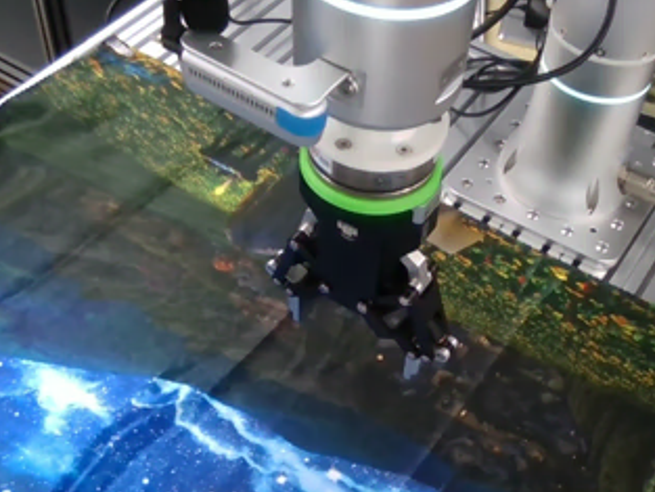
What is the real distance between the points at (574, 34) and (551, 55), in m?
0.05
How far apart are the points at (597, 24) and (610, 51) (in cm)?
3.1
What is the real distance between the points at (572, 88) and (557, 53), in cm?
4.0
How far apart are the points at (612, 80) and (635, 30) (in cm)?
6.0
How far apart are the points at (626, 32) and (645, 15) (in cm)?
2.4
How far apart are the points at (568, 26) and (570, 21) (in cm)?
0.6
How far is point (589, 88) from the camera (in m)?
1.01
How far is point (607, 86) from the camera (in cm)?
100.0
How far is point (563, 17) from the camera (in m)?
0.98
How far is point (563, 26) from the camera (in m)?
0.98
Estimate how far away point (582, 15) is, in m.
0.96
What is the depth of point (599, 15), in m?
0.94
